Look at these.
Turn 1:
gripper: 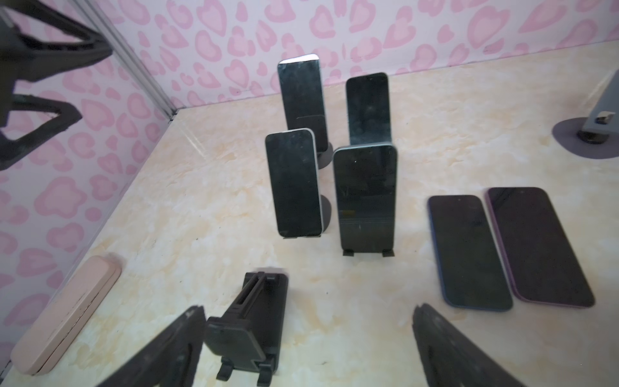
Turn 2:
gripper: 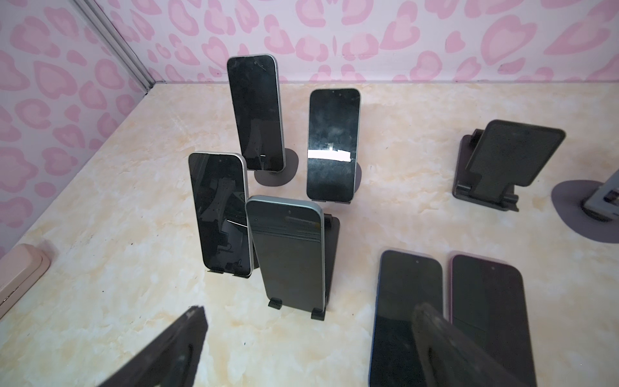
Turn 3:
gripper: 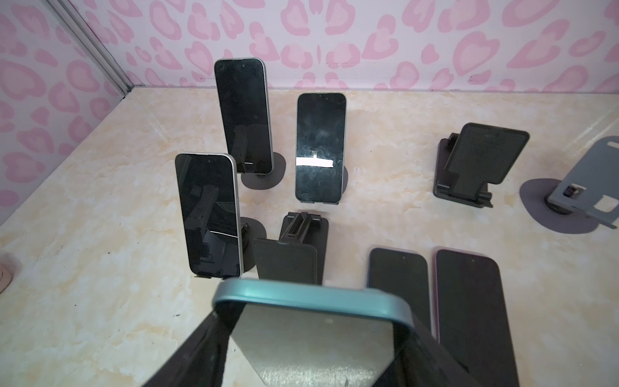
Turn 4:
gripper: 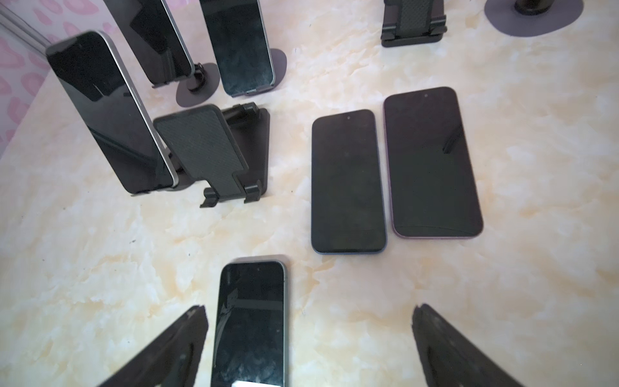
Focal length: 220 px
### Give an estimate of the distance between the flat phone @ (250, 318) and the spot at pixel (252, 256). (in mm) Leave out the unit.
55

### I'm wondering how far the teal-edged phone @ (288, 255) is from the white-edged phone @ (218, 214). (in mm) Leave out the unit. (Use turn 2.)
106

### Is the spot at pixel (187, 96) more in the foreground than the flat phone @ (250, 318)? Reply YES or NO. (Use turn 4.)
NO

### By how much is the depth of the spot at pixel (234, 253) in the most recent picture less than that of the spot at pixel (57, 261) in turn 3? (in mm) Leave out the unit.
116

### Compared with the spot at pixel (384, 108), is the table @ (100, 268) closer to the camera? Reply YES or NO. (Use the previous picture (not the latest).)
YES

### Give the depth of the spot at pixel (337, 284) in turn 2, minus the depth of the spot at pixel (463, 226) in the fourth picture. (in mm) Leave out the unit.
101

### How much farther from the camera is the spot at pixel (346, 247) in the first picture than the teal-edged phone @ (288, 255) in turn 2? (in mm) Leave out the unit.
97

